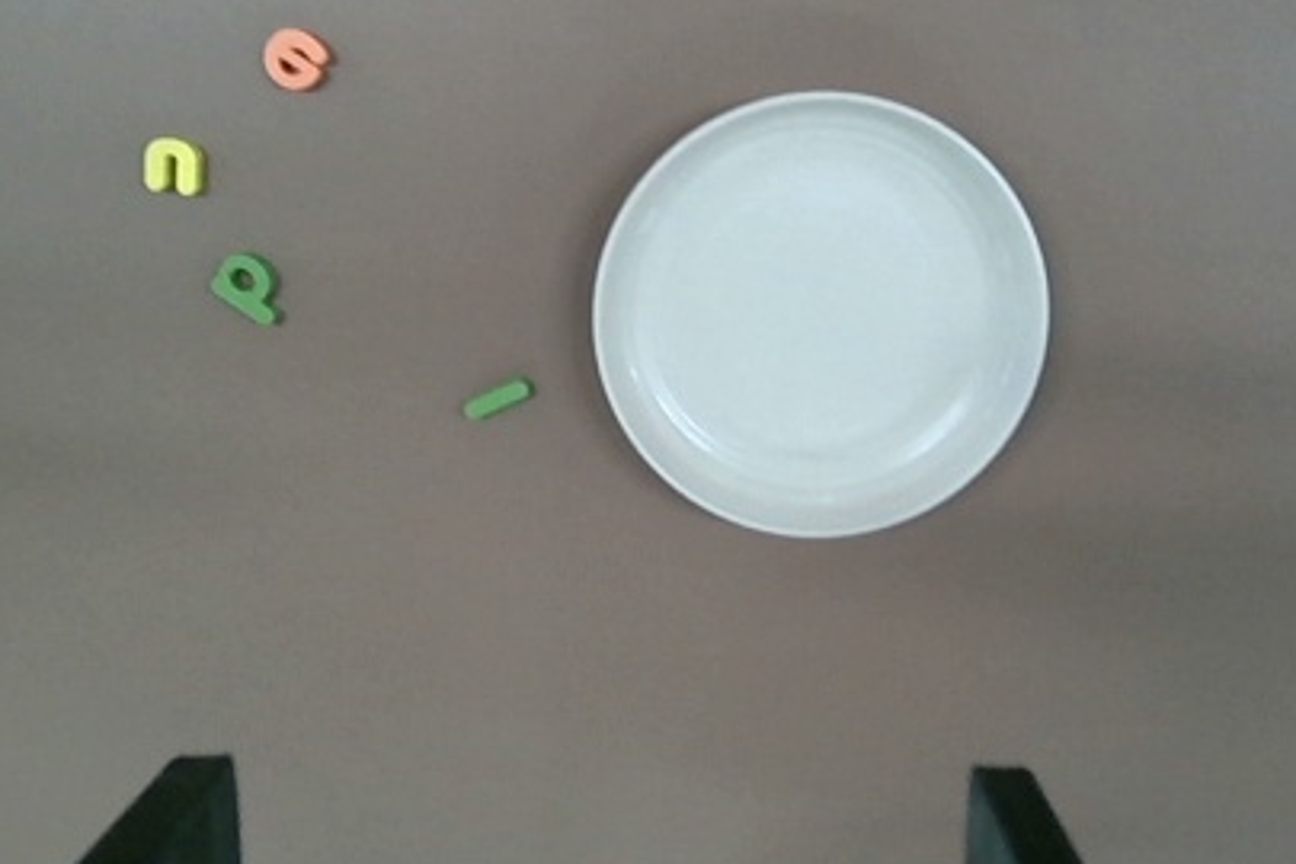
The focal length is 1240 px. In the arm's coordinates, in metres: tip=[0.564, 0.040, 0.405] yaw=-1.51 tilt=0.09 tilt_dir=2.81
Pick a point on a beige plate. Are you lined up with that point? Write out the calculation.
Beige plate: pixel (817, 308)
Going straight down, the gripper lands at: (693, 296)
Error right in the picture ≈ 0.056 m
Error up in the picture ≈ -0.006 m
Picture right, in the arm's axes = (cos(yaw), sin(yaw)) = (cos(-1.51), sin(-1.51)) = (0.061, -0.998)
Picture up, in the arm's axes = (-sin(yaw), cos(yaw)) = (0.998, 0.061)
Move = error right × picture right + error up × picture up = 0.056 × (0.061, -0.998) + (-0.006) × (0.998, 0.061) = (-0.003, -0.056) m
New position = tip + move = (0.564, 0.040) + (-0.003, -0.056) = (0.561, -0.016) m
Distance to move = √((-0.003)² + (-0.056)²) = 0.056 m
Lined up (within 0.02 m)? 0.056 ≥ 0.02, so no
